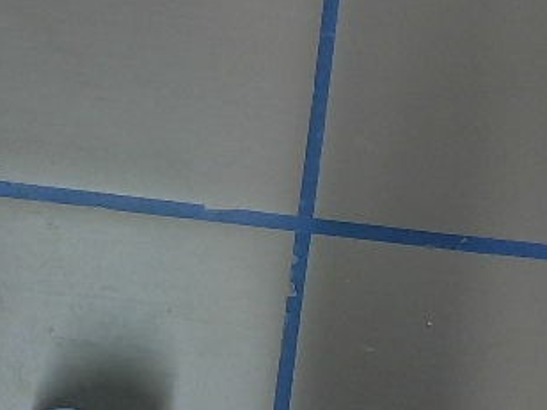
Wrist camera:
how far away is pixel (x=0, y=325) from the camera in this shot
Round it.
It's 53 cm away.
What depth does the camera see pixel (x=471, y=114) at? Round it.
Estimated at 52 cm.
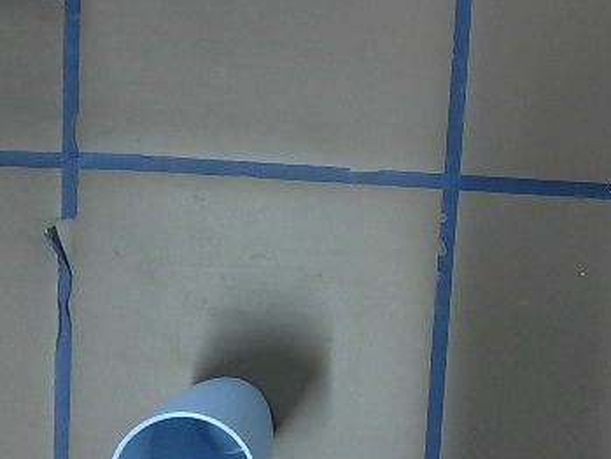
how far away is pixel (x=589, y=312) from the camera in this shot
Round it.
It's 50 cm away.
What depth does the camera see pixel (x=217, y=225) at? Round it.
Estimated at 53 cm.
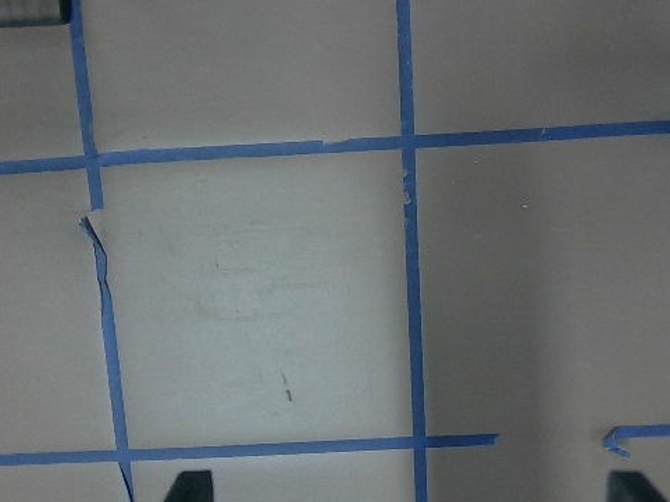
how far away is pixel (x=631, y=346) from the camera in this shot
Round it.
It's 50 cm away.
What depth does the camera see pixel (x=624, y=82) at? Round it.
Estimated at 47 cm.
